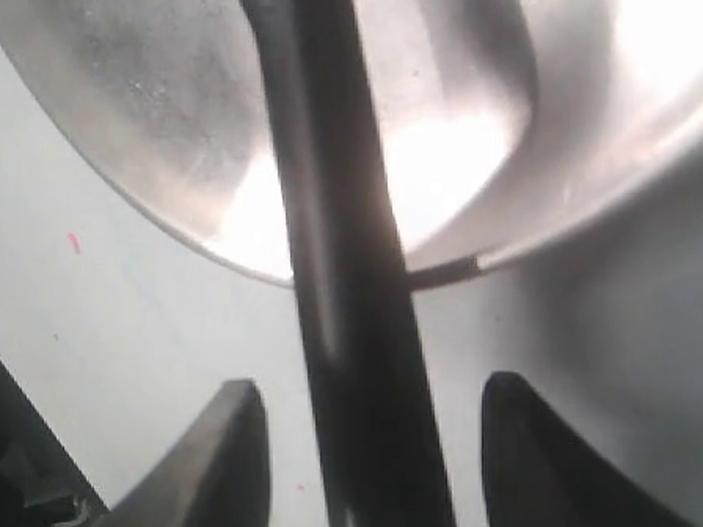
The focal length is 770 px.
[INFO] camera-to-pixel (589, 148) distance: 11 cm
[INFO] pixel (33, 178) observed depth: 28 cm
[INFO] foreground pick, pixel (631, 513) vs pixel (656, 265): pixel (631, 513)
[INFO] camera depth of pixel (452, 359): 15 cm
